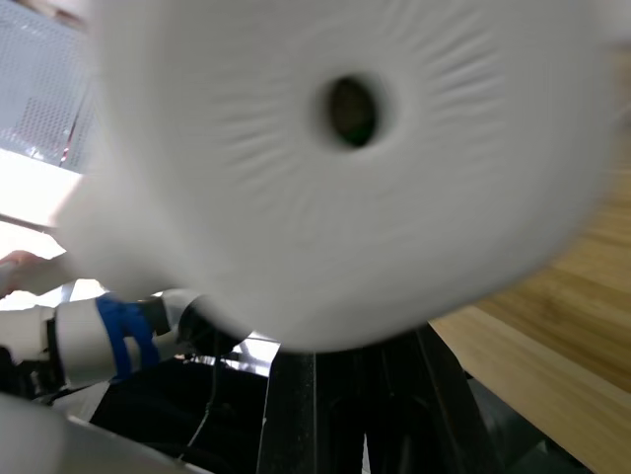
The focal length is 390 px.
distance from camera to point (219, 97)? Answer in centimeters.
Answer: 5.2 cm
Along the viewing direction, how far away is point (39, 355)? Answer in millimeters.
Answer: 253 mm
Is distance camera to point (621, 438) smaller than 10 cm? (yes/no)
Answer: no
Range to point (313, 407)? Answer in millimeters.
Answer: 58 mm
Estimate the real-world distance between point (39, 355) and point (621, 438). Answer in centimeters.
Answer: 38.5 cm
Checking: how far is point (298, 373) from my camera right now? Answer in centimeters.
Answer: 6.2 cm
